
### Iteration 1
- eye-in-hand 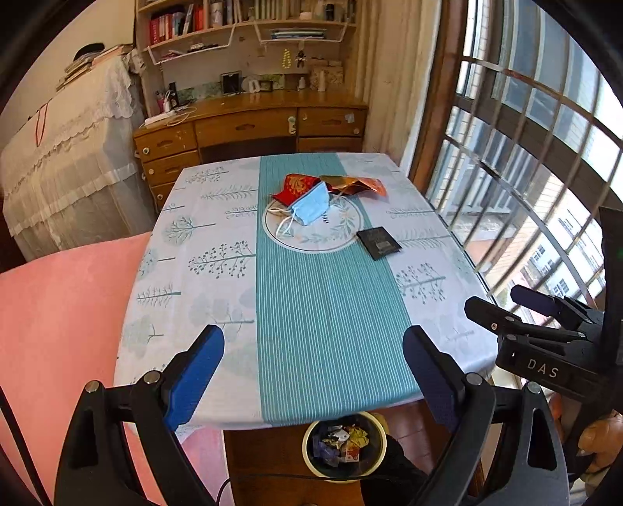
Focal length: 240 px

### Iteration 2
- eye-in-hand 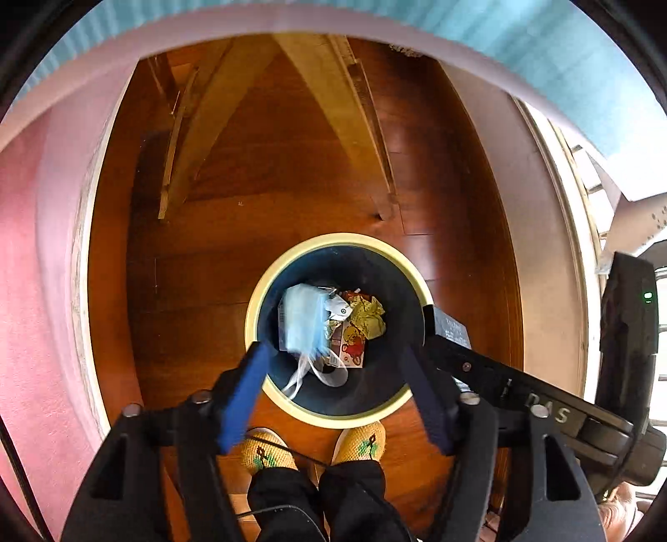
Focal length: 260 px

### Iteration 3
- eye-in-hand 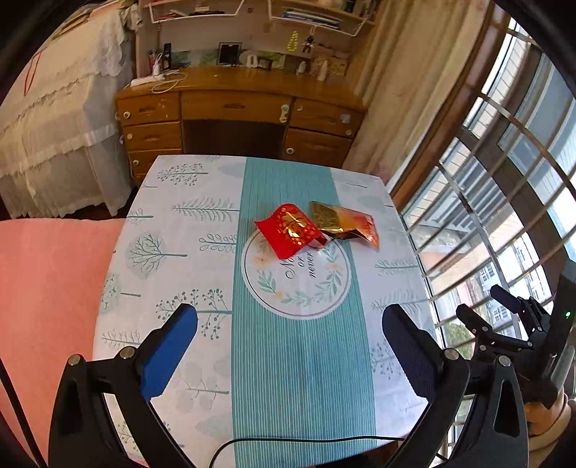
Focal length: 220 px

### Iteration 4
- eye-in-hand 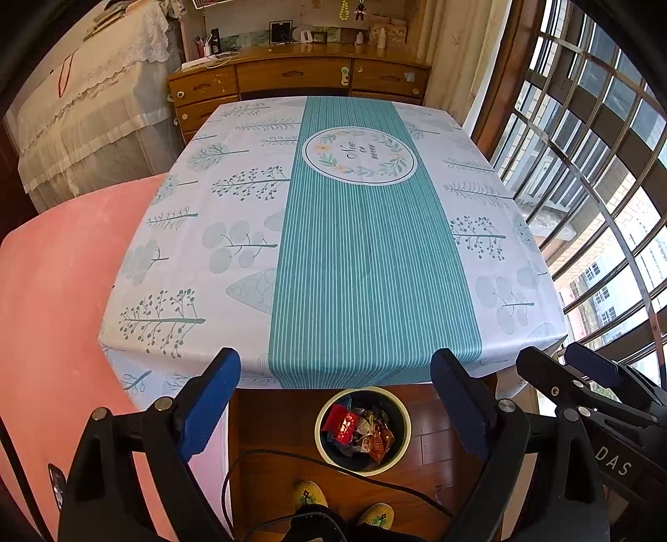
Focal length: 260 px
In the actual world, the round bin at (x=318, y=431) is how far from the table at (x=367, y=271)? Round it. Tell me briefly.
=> That's roughly 46 cm.
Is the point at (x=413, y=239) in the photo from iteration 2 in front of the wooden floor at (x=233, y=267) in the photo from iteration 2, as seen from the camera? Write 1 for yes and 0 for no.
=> 0
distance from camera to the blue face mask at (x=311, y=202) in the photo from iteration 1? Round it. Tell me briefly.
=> Roughly 46 cm from the viewpoint.
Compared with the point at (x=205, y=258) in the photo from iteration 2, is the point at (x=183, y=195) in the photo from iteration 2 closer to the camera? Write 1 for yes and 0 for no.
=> 1
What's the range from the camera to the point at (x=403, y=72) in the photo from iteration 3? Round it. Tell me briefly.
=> About 54 cm from the camera.
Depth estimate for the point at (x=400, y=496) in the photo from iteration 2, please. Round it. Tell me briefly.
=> Estimated at 52 cm.
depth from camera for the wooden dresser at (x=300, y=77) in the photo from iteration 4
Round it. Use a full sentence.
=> The wooden dresser at (x=300, y=77) in the photo from iteration 4 sits about 82 cm away.
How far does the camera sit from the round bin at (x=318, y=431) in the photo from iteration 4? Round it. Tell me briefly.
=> Approximately 54 cm.
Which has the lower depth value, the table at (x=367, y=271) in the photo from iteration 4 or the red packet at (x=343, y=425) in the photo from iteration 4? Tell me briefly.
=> The table, by the look of it.
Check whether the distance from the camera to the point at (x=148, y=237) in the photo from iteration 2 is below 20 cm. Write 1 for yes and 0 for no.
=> 0
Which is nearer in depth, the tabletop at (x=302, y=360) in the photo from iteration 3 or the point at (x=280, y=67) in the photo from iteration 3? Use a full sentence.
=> The tabletop at (x=302, y=360) in the photo from iteration 3 is nearer the lens.
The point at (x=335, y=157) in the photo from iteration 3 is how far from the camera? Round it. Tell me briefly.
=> Close to 106 cm.
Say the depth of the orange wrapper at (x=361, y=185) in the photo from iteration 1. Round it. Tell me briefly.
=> Roughly 50 cm from the viewpoint.
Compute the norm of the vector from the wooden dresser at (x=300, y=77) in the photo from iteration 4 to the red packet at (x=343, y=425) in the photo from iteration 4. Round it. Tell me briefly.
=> I'd say 127 cm.
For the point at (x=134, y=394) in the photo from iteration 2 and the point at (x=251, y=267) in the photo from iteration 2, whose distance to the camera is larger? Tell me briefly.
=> Farther: the point at (x=251, y=267) in the photo from iteration 2
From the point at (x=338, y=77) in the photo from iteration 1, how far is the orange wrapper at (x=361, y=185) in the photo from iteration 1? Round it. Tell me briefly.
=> Straight line: 113 cm.
